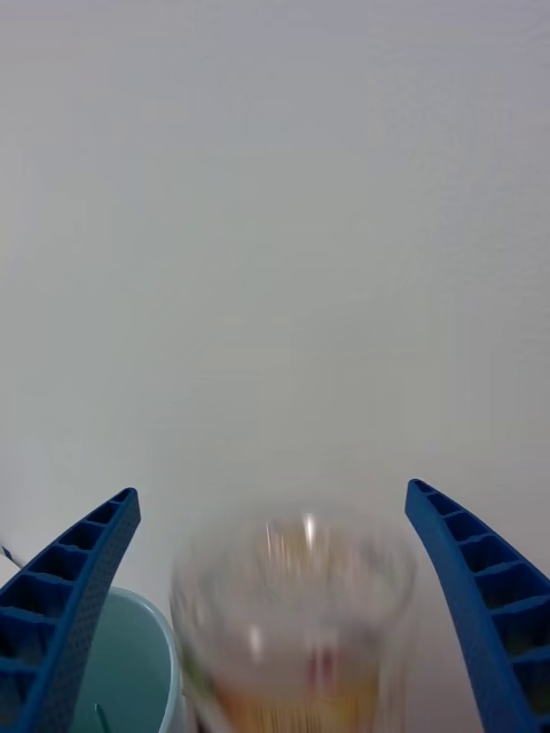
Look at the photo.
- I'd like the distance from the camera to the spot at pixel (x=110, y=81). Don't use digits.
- Twenty-nine centimetres
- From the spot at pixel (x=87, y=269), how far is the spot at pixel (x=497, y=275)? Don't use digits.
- Thirty centimetres
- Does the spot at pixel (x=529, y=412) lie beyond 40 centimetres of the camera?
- No
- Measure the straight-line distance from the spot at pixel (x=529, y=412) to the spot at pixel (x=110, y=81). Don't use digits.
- Thirty-two centimetres
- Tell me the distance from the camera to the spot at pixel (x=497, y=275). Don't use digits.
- Twenty-one centimetres
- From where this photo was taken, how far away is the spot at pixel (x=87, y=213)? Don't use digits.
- Thirty-four centimetres
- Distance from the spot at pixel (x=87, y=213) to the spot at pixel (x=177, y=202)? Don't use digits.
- Nine centimetres
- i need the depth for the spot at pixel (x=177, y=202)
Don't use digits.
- Thirty centimetres
